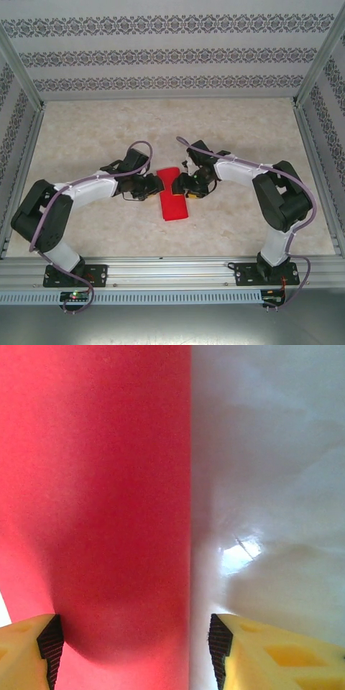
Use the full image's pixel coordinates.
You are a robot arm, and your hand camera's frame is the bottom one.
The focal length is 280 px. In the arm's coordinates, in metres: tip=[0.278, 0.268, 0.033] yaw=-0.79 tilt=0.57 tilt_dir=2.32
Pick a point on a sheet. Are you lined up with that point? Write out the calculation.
Sheet: pixel (83, 475)
Spot straight below the gripper: (136, 627)
Offset right in the picture ≈ -0.012 m
Offset up in the picture ≈ 0.051 m
Picture right, in the arm's axes = (cos(yaw), sin(yaw)) = (cos(-0.79), sin(-0.79)) = (0.704, -0.710)
Picture up, in the arm's axes = (-sin(yaw), cos(yaw)) = (0.710, 0.704)
Move = offset right · picture right + offset up · picture up = -0.012 · (0.704, -0.710) + 0.051 · (0.710, 0.704) = (0.028, 0.044) m
New position = tip + move = (0.278, 0.268) + (0.028, 0.044) = (0.306, 0.312) m
Distance to move = √(0.028² + 0.044²) = 0.052 m
Lined up (within 0.02 m)? 0.052 ≥ 0.02, so no
